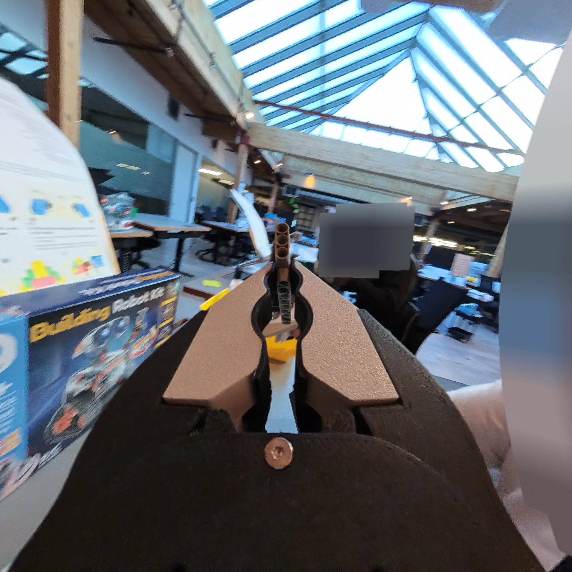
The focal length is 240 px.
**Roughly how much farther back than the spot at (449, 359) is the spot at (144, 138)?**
2.09 metres

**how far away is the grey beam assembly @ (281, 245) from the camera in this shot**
0.13 metres

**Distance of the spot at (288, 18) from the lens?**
4.20 metres

